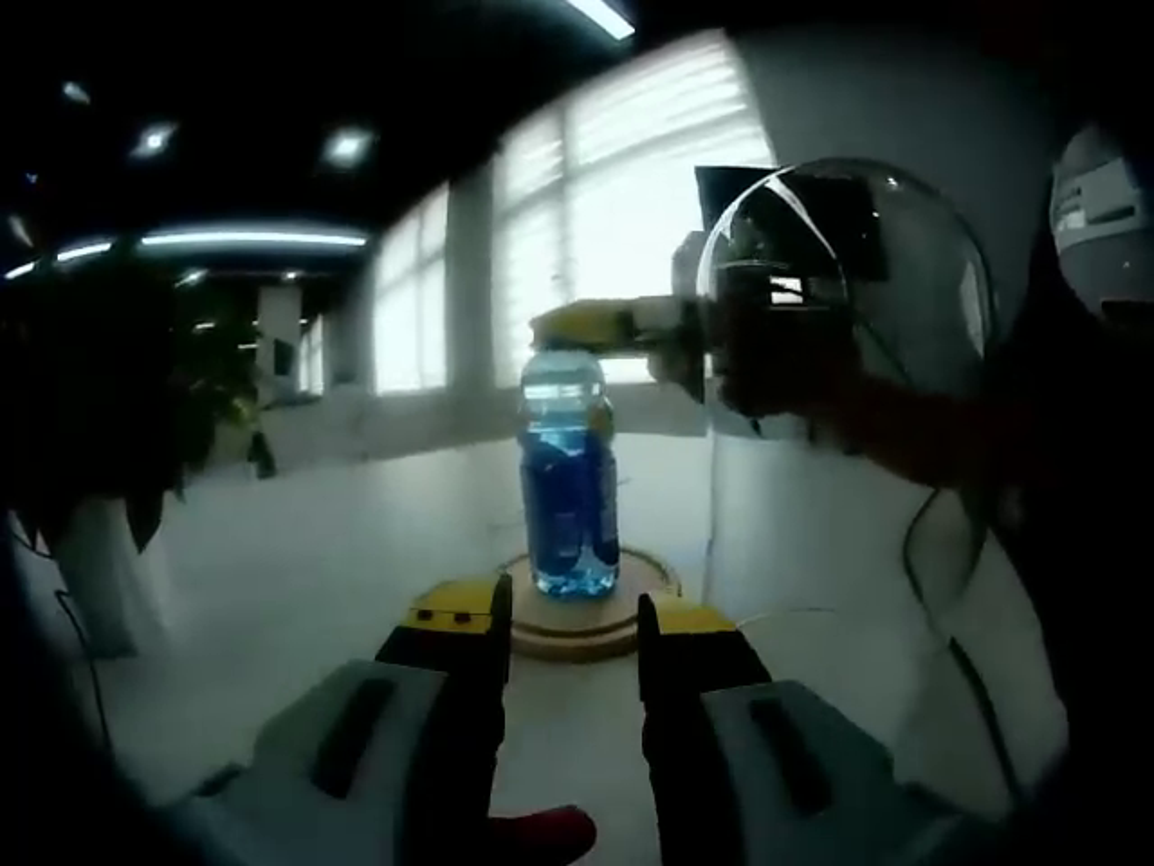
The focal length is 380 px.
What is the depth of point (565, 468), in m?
0.255
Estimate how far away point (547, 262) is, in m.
2.039
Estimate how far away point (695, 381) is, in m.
0.259
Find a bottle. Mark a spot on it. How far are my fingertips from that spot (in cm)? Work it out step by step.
Where the fingertips would meet: at (578, 566), depth ≈ 12.4 cm
Bottle: at (567, 455), depth ≈ 25.5 cm
Forward = object depth − fingertip depth = 25.5 − 12.4 = 13.1 cm
Right of the fingertips ≈ -1.0 cm
Down from the fingertips ≈ -2.6 cm
Distance = √(forward² + right² + down²) = √(13.1² + (-1.0)² + (-2.6)²) = 13.4 cm
